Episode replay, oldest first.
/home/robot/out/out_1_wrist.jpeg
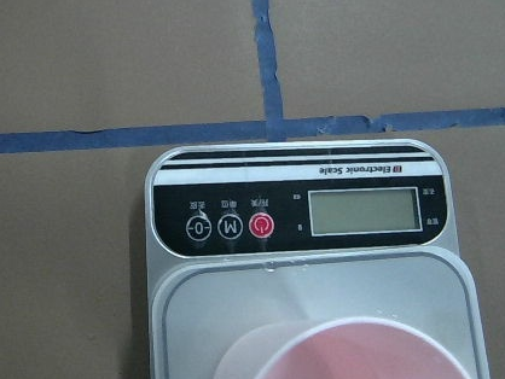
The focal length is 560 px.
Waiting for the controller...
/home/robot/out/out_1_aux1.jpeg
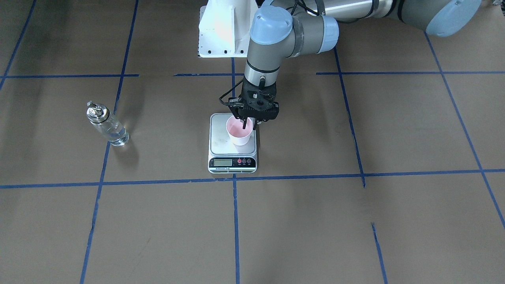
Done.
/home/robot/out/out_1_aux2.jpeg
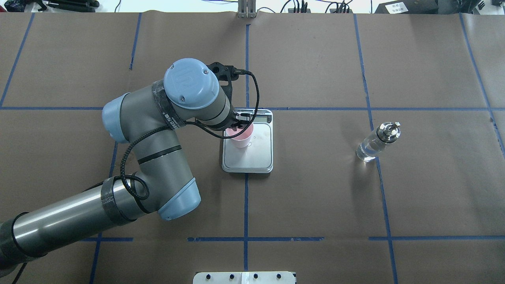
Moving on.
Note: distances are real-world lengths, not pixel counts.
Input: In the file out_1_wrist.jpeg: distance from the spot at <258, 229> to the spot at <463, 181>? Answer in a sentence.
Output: A string stretched from the spot at <258, 229> to the spot at <463, 181> would measure 0.120m.
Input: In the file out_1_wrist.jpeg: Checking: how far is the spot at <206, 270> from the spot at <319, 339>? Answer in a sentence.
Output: As the crow flies, the spot at <206, 270> to the spot at <319, 339> is 0.054m.
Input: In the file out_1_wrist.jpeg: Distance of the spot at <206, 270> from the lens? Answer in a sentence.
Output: The distance between the lens and the spot at <206, 270> is 0.242m.
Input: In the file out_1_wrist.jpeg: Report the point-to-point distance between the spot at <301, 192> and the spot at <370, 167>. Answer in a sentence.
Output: Measured point to point, the spot at <301, 192> and the spot at <370, 167> are 0.037m apart.
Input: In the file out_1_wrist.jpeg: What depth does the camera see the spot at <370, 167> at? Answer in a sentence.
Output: The photo places the spot at <370, 167> at a depth of 0.277m.
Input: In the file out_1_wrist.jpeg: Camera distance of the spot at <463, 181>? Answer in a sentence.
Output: The distance between the lens and the spot at <463, 181> is 0.308m.
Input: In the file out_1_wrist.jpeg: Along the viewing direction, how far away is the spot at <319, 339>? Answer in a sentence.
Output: The spot at <319, 339> has a depth from the camera of 0.234m.
